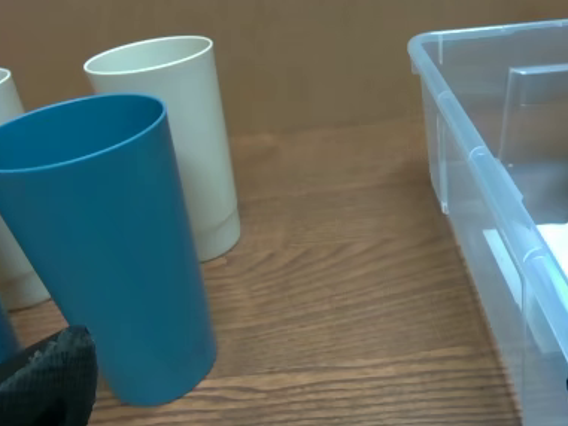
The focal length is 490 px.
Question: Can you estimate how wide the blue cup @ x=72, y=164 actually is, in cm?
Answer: 7.6 centimetres

